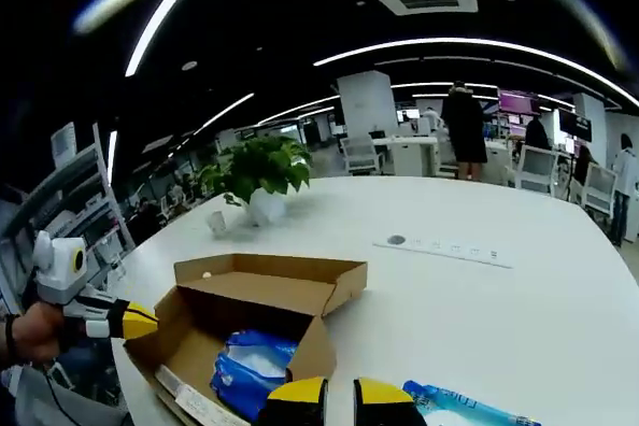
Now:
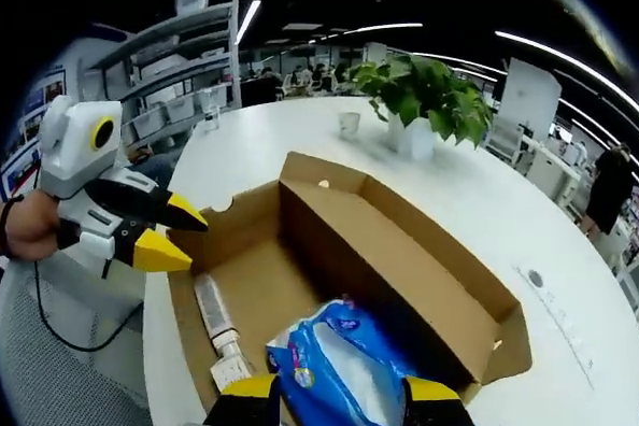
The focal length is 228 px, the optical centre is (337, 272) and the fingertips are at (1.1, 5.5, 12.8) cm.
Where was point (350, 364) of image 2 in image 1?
[250, 357]
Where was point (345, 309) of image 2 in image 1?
[241, 334]
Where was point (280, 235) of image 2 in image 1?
[194, 324]
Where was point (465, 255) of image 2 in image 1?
[312, 262]
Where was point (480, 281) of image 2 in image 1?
[324, 269]
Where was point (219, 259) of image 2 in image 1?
[164, 355]
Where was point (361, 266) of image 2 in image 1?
[242, 305]
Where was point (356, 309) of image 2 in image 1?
[247, 331]
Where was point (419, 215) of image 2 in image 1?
[276, 259]
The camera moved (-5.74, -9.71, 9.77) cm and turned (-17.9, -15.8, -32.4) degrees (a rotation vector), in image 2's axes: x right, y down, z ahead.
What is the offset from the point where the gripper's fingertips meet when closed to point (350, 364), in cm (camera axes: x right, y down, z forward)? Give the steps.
Match in image 1: (250, 357)
Lens distortion: noticeable, but triangulation still works here
With the camera's turn undone = (250, 357) rotated by (17.9, 15.8, 32.4) degrees = (307, 246)
Disparity in y = 246 − 364 = -118 px
Pixels from centre = 246 − 272 = -26 px
Depth = (focal length × move down − pixels from centre × move ahead) ÷ disparity = (228 × (-9.71) − (-26) × 9.77) ÷ (-118) = (-2213.88 − (-254.02)) ÷ (-118) = -1959.86 ÷ (-118) = 16.6 cm
Right of the camera ≈ 1.0 cm
Down from the camera ≈ 7.2 cm
From the fingertips = (right, down, depth) − fingertips = (1.0, 7.2, 16.6) − (1.1, 5.5, 12.8) = (-0.1, 1.7, 3.8) cm
Would the fingertips close on that exact spot? no
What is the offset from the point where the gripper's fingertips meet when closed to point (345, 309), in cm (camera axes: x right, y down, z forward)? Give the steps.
Match in image 1: (241, 334)
Lens distortion: small
With the camera's turn undone = (241, 334) rotated by (17.9, 15.8, 32.4) degrees = (309, 223)
Disparity in y = 223 − 309 = -86 px
Pixels from centre = 223 − 272 = -49 px
Depth = (focal length × move down − pixels from centre × move ahead) ÷ disparity = (228 × (-9.71) − (-49) × 9.77) ÷ (-86) = (-2213.88 − (-478.73)) ÷ (-86) = -1735.15 ÷ (-86) = 20.2 cm
Right of the camera = (x − centre x) × depth ÷ focal length = (345 − 337) × 20.2 ÷ 228 = 0.7 cm
Down from the camera = (y − centre y) × depth ÷ focal length = (309 − 272) × 20.2 ÷ 228 = 3.3 cm
From the fingertips = (right, down, depth) − fingertips = (0.7, 3.3, 20.2) − (1.1, 5.5, 12.8) = (-0.4, -2.2, 7.4) cm
Would the fingertips close on that exact spot? no
